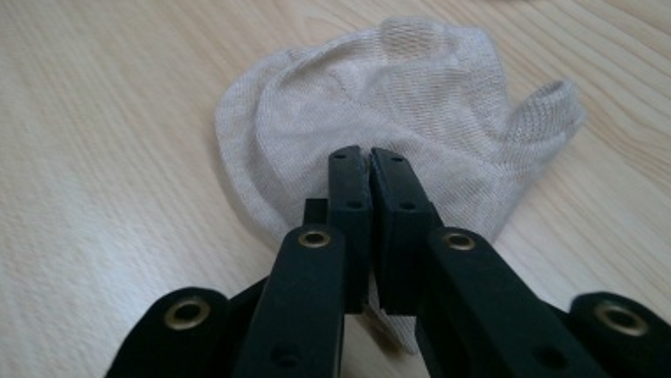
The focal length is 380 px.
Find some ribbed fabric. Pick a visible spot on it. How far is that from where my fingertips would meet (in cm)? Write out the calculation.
Where the fingertips would meet: at (363, 189), depth: about 11.2 cm
Ribbed fabric: at (397, 88), depth: about 12.6 cm
Ahead = object depth - fingertip depth = 12.6 - 11.2 = 1.4 cm
Right of the fingertips: about 1.2 cm
Down from the fingertips: about -3.2 cm
Straight-line distance = sqrt(ahead^2 + right^2 + down^2) = sqrt(1.4^2 + 1.2^2 + (-3.2)^2) = 3.7 cm
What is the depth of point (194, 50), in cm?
14.3
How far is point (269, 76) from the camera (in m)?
0.122
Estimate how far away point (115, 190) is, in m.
0.115
